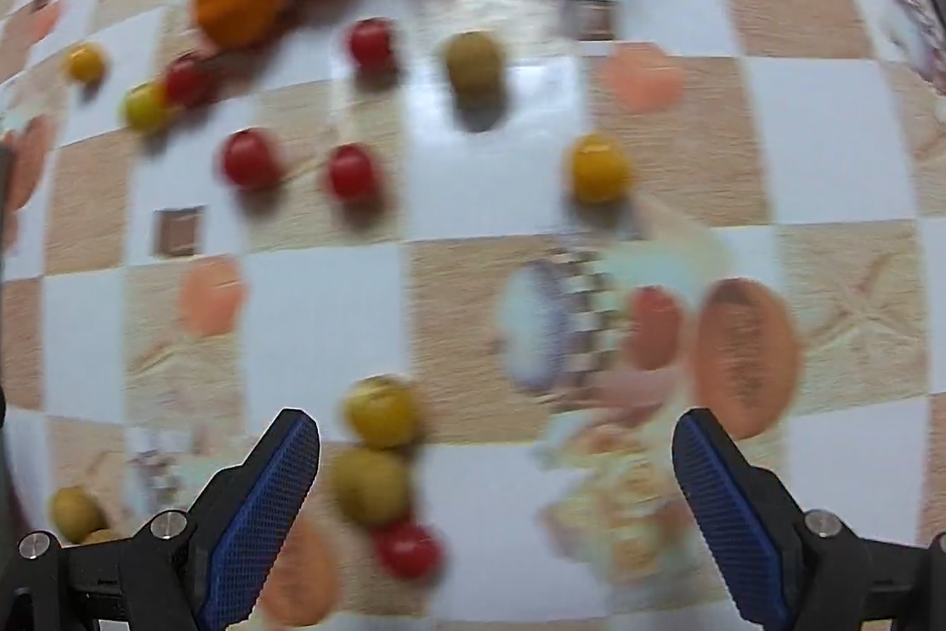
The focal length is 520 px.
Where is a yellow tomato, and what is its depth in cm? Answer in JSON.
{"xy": [384, 411], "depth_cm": 14.7}
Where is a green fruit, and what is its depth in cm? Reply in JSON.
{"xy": [371, 484], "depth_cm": 14.1}
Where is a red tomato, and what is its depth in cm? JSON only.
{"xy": [407, 548], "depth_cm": 14.3}
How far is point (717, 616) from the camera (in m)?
0.145
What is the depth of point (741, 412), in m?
0.154
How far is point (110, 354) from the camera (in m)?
0.175
